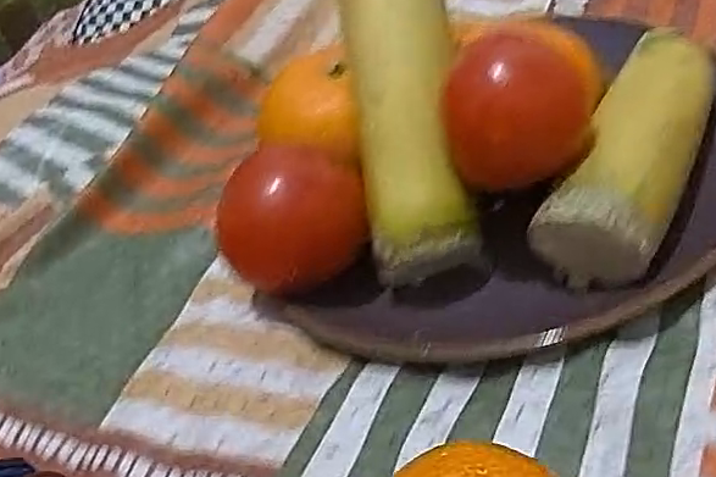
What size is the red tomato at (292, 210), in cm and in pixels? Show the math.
True size ≈ 4.6 cm
Opposite edges: (292, 145), (292, 293)
Size in the image = 293 - 145 = 148 px
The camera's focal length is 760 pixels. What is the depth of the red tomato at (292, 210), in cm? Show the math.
Distance from the camera = focal length · true size / size in the image = 760 · 4.6 / 148 = 23.6 cm
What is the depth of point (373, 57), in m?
0.221
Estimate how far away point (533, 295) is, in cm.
22.8
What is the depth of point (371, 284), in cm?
25.0
